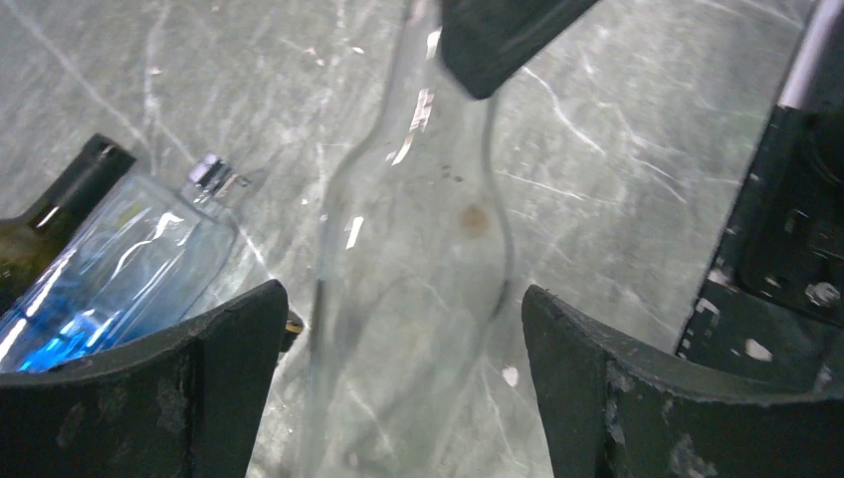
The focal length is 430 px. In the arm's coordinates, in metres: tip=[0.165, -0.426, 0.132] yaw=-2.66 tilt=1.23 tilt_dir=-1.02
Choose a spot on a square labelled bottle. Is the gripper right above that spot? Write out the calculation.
Square labelled bottle: pixel (124, 281)
Going straight down, the gripper lands at: (447, 335)
Error right in the image ≈ -0.183 m
Error up in the image ≈ 0.026 m
Image right, in the arm's axes = (cos(yaw), sin(yaw)) = (cos(-2.66), sin(-2.66)) = (-0.886, -0.463)
Image up, in the arm's axes = (-sin(yaw), cos(yaw)) = (0.463, -0.886)
Move = error right · image right + error up · image up = -0.183 · (-0.886, -0.463) + 0.026 · (0.463, -0.886) = (0.174, 0.062) m
New position = tip + move = (0.165, -0.426) + (0.174, 0.062) = (0.339, -0.364) m
Distance to move = √(0.174² + 0.062²) = 0.185 m
Lined up (within 0.02 m)? 0.185 ≥ 0.02, so no
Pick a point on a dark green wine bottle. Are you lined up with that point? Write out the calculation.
Dark green wine bottle: pixel (36, 233)
Going straight down, the gripper lands at: (447, 335)
Error right in the image ≈ -0.265 m
Error up in the image ≈ 0.062 m
Image right, in the arm's axes = (cos(yaw), sin(yaw)) = (cos(-2.66), sin(-2.66)) = (-0.886, -0.463)
Image up, in the arm's axes = (-sin(yaw), cos(yaw)) = (0.463, -0.886)
Move = error right · image right + error up · image up = -0.265 · (-0.886, -0.463) + 0.062 · (0.463, -0.886) = (0.263, 0.068) m
New position = tip + move = (0.165, -0.426) + (0.263, 0.068) = (0.428, -0.358) m
Distance to move = √(0.263² + 0.068²) = 0.272 m
Lined up (within 0.02 m)? 0.272 ≥ 0.02, so no
